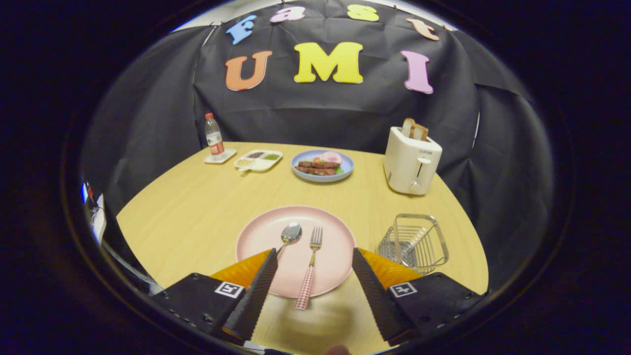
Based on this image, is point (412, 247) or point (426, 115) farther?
point (426, 115)

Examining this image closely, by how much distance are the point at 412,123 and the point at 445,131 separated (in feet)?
1.608

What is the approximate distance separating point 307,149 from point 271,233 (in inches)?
19.96

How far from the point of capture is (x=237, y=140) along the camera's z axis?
2.758 ft

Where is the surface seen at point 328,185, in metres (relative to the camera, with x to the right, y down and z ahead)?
(0.024, 0.017, 0.439)

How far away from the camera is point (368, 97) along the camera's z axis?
25.05 inches

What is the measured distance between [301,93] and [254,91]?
0.279m

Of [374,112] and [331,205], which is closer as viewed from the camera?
[331,205]

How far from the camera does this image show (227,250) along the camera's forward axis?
22.2cm

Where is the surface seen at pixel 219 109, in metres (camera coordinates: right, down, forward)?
(-0.627, -0.505, 0.747)

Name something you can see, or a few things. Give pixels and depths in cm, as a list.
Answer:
- counter (197, 206): 31.0 cm

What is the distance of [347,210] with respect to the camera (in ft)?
1.138

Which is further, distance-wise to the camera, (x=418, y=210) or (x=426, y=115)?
(x=426, y=115)

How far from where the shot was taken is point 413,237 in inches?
10.29

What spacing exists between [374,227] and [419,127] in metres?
0.360

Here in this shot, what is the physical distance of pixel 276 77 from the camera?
635 millimetres

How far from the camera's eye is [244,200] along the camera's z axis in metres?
0.354

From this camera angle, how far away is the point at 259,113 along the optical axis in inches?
29.39
